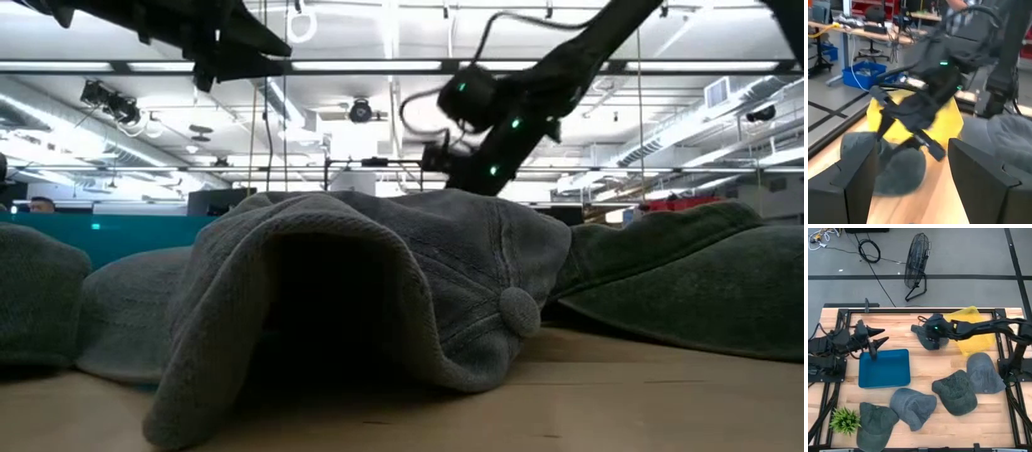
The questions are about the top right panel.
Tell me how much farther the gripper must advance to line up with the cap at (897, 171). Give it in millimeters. 251 millimeters
